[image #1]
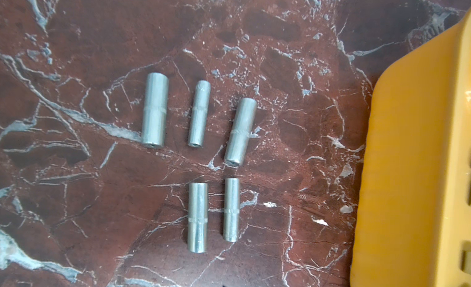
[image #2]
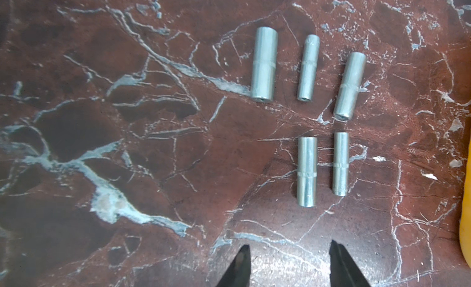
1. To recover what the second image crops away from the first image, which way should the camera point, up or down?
up
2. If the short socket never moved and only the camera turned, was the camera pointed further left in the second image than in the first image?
yes
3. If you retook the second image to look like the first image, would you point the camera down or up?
up
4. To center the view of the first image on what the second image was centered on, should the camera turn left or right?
left
